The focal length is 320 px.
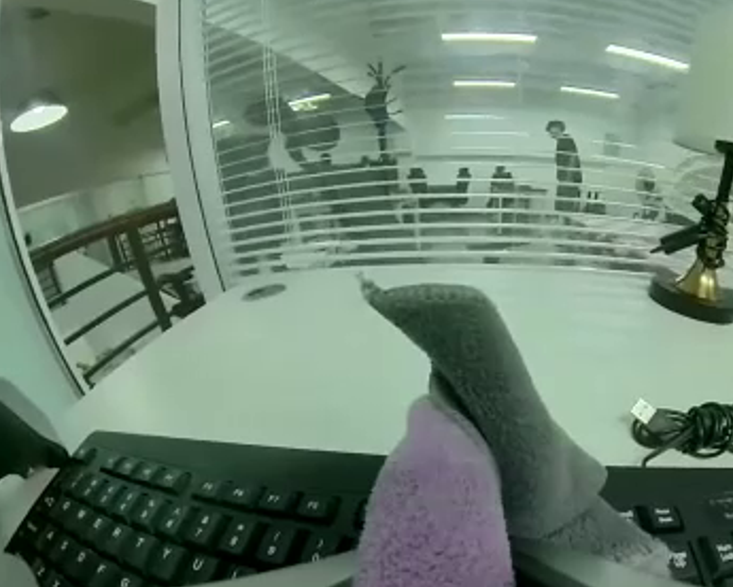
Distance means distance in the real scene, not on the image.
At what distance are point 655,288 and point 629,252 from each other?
0.12 metres

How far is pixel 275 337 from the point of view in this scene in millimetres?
349

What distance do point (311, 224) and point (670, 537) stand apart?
0.59 m

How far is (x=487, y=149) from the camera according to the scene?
462mm

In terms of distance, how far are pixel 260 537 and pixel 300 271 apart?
1.694 feet

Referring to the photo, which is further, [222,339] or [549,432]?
[222,339]

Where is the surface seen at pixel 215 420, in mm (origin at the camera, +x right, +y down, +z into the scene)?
(-116, 87, 227)

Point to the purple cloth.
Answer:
[436,566]

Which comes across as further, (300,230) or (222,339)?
(300,230)

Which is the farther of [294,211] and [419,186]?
[294,211]

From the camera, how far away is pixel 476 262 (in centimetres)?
50.9

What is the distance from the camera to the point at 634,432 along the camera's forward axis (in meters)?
0.14

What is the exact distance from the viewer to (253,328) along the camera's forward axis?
1.256 ft

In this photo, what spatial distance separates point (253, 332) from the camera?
1.212 ft

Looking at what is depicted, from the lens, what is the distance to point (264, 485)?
13.3 centimetres

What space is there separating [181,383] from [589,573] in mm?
333

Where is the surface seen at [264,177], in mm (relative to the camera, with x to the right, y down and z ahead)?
(-179, -202, 582)

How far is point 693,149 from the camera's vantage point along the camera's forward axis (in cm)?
28.2
